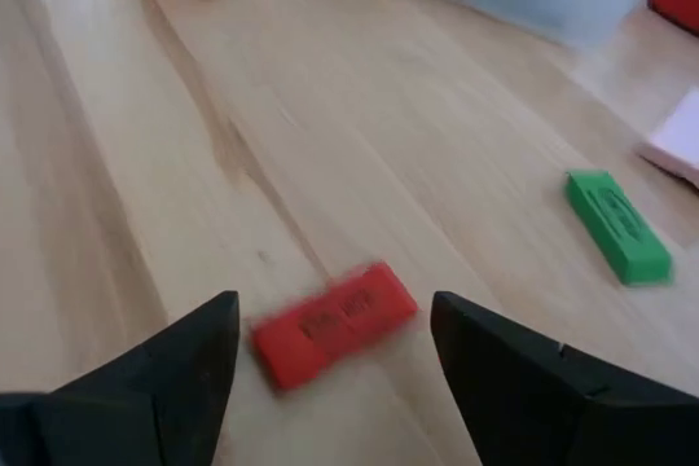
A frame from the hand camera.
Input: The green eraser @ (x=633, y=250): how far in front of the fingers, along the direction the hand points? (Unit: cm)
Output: Approx. 4.5 cm
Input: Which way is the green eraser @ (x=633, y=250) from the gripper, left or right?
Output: Right
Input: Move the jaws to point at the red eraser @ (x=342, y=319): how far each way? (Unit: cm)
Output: 0.3 cm to the right, 0.6 cm down
